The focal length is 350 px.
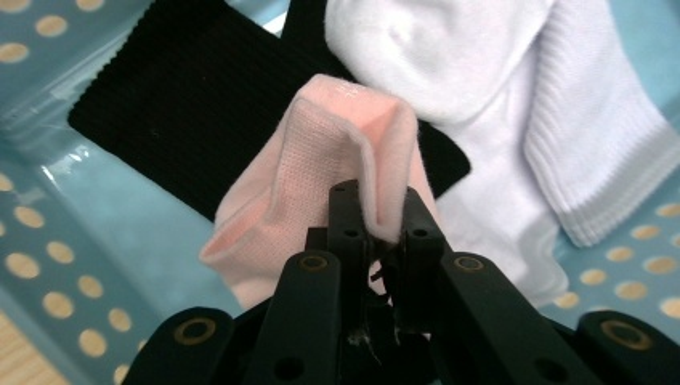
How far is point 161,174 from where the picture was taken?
13.3cm

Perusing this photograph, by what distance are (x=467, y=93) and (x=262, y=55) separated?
0.257 feet

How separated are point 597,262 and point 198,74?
182 millimetres

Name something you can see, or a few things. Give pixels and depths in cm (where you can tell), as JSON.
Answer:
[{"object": "black ribbed sock", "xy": [177, 105], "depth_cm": 13.0}, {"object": "pink sock", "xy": [321, 178]}]

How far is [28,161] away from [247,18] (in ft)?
0.322

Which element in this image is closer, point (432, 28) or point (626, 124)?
point (432, 28)

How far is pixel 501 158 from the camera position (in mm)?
152

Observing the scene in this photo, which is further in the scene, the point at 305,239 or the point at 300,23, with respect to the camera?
the point at 300,23

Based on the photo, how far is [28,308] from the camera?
0.310ft

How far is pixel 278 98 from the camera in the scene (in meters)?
0.132

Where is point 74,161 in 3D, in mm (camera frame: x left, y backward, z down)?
(102, -133, -12)

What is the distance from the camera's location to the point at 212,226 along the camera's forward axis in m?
0.142

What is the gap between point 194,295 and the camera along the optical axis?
14.3cm

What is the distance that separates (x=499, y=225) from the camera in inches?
6.00

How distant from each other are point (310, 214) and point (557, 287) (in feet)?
0.384

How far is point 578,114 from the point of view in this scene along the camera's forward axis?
14.5 centimetres

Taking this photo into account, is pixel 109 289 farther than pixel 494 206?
No

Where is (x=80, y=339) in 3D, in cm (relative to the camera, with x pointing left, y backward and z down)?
(7.7, -10.3, 4.4)
